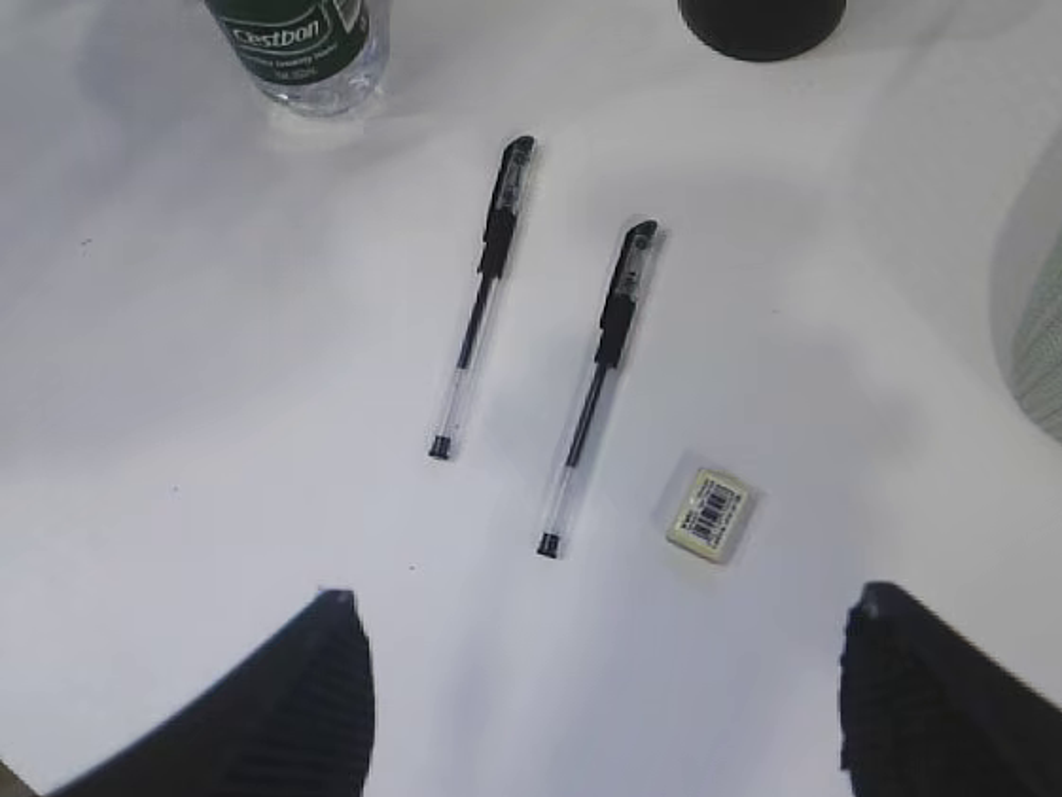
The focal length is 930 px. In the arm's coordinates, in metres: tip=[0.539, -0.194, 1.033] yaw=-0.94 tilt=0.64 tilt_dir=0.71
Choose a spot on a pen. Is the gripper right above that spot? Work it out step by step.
Pen: pixel (506, 197)
Spot straight below the gripper: (624, 616)
Error right in the picture ~ -0.049 m
Error up in the picture ~ 0.180 m
Picture right, in the arm's axes = (cos(yaw), sin(yaw)) = (cos(-0.94), sin(-0.94)) = (0.590, -0.808)
Picture up, in the arm's axes = (-sin(yaw), cos(yaw)) = (0.808, 0.590)
Move = error right * picture right + error up * picture up = -0.049 * (0.590, -0.808) + 0.180 * (0.808, 0.590) = (0.117, 0.146) m
Target = tip + move = (0.539, -0.194) + (0.117, 0.146) = (0.656, -0.048) m
Length of the move = sqrt(0.117**2 + 0.146**2) = 0.187 m
Lined up (within 0.02 m)? 0.187 >= 0.02, so no
